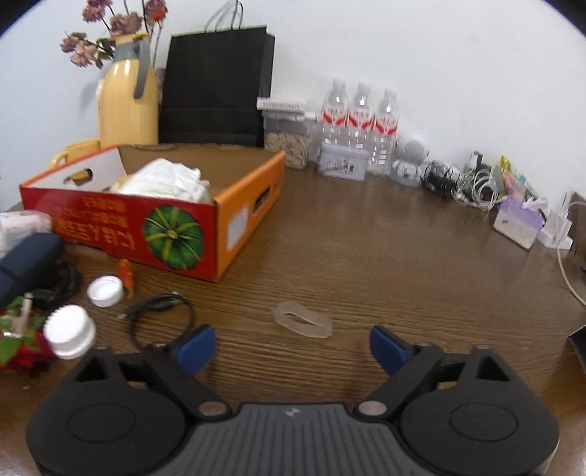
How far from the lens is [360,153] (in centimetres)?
53.8

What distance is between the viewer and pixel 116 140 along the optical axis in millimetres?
432

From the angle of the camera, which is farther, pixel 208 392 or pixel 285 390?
pixel 285 390

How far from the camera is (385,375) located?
16.3cm

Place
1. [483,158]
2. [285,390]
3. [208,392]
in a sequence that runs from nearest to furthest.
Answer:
[208,392] → [285,390] → [483,158]

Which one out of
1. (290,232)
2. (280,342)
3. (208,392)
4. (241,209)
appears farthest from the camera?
(290,232)

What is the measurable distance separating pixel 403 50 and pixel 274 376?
745 millimetres

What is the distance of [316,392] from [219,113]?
0.592 metres

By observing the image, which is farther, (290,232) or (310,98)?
(310,98)

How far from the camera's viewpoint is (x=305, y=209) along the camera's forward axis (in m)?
0.378

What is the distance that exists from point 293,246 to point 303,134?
0.356 meters

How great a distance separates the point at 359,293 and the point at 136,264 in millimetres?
207

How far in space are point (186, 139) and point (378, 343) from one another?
0.630 metres

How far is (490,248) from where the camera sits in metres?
0.367

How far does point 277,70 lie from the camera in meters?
0.561

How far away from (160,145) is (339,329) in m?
0.414

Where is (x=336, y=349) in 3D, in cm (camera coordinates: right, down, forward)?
(2.9, 5.8, 18.0)

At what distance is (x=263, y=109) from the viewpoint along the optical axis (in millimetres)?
481

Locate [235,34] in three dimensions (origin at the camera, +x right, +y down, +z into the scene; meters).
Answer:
(-0.129, -0.503, 0.426)

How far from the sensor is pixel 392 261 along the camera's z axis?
28.8 centimetres

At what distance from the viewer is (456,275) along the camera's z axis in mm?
280

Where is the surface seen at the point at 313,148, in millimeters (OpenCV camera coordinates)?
(42, -261, 571)

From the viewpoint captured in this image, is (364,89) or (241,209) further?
(364,89)
